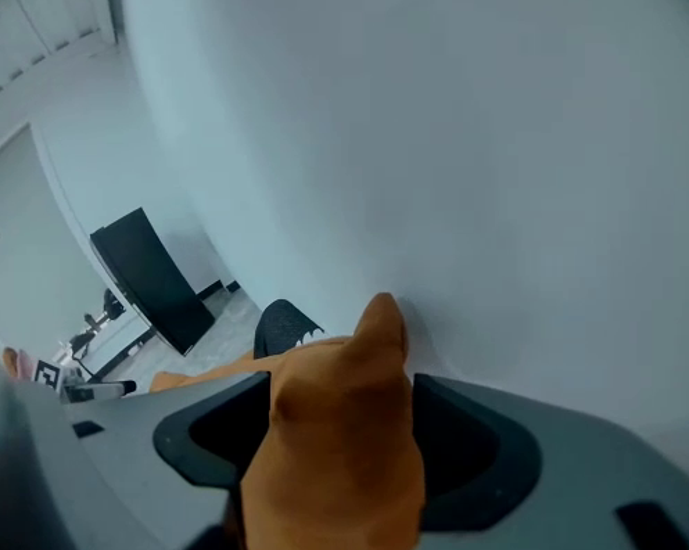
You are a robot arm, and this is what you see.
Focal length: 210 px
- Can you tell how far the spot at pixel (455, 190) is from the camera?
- 71 mm.
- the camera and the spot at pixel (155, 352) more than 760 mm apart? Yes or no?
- Yes.
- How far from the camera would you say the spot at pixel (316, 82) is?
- 81 mm.
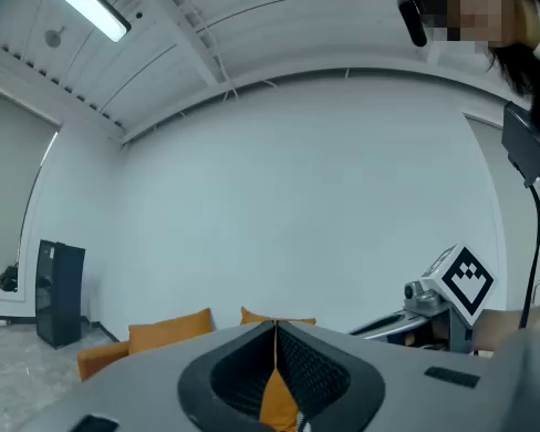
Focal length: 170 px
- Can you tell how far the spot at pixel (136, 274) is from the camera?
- 1288 mm.
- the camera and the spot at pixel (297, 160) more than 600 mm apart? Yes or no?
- Yes.
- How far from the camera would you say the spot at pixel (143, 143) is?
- 2000 mm.
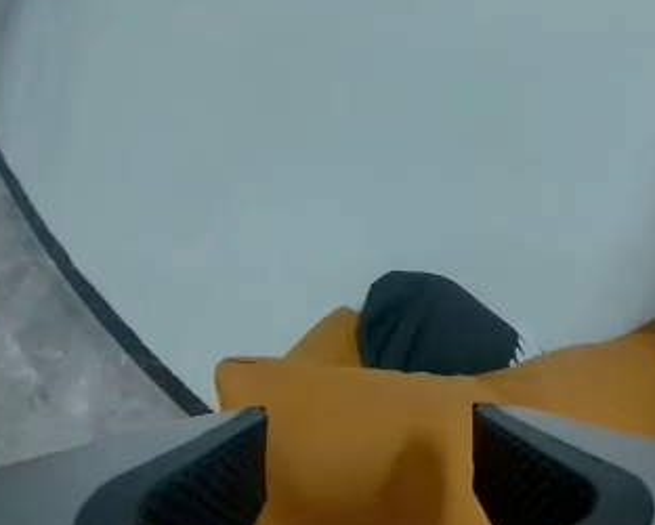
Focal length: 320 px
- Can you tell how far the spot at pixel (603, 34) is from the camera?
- 262 mm.
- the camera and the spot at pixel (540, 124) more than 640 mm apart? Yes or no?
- No.
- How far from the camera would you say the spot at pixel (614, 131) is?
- 290 mm.
